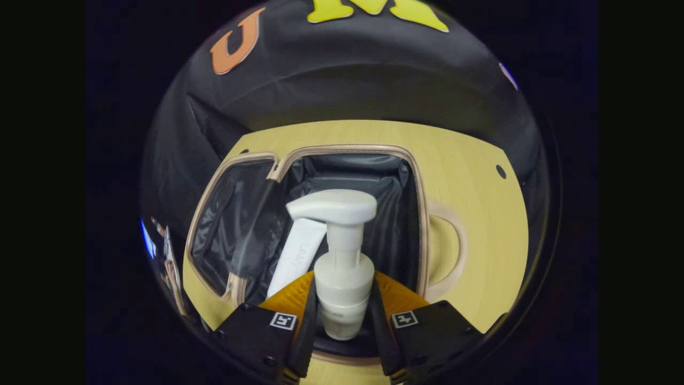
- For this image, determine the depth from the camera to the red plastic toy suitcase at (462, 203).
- I don't see the red plastic toy suitcase anywhere in the frame.
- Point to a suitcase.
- (422, 214)
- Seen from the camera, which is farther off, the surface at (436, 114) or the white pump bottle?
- It would be the surface at (436, 114).
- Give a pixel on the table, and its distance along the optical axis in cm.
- (480, 176), 28.5 cm
